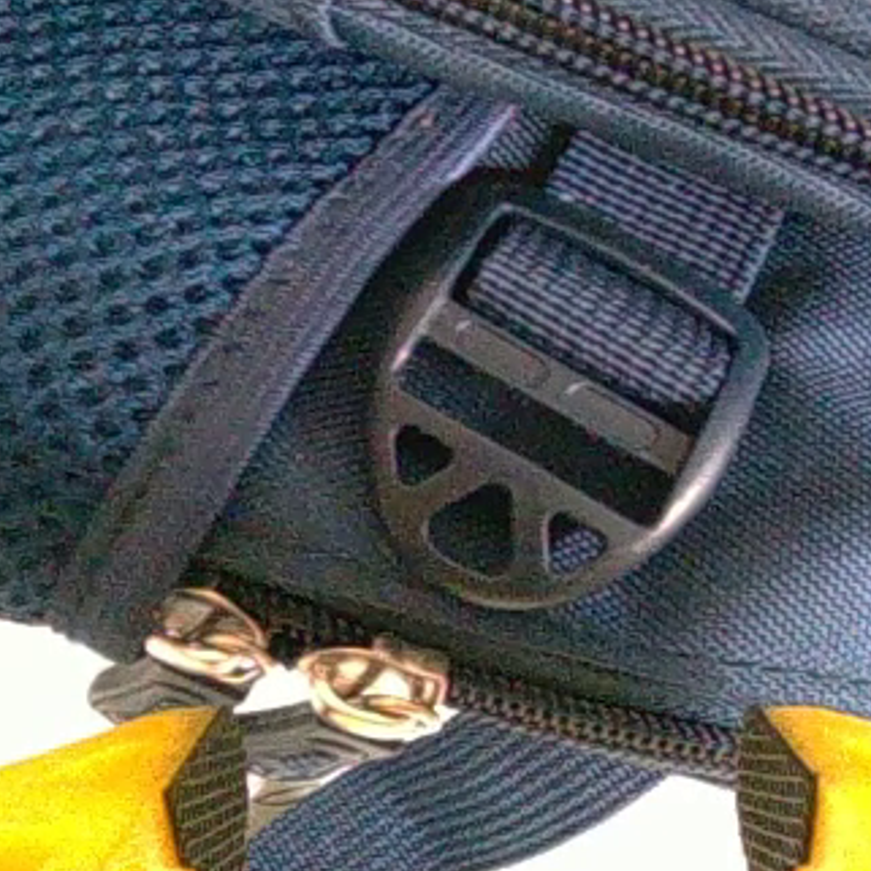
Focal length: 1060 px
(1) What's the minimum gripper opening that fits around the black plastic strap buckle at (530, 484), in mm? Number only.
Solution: 38
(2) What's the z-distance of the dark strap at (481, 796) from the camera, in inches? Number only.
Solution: 5.2
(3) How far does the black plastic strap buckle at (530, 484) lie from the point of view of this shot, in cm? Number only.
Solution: 11.2
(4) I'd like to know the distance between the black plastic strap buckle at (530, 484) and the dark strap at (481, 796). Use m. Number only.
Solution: 0.047
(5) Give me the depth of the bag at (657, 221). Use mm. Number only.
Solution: 119
